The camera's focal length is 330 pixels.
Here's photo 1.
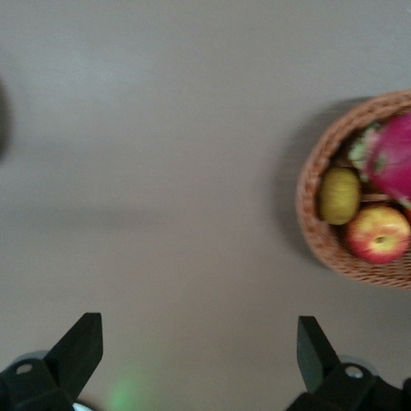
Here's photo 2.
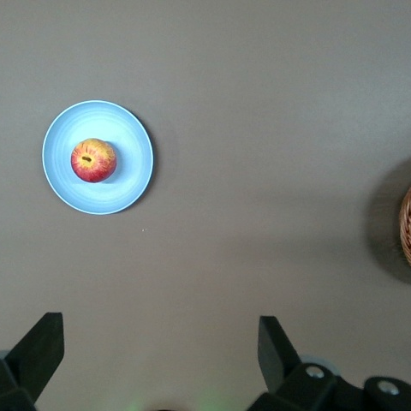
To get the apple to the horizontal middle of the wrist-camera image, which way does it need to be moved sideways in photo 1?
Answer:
left
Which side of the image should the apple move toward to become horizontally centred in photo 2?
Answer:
right
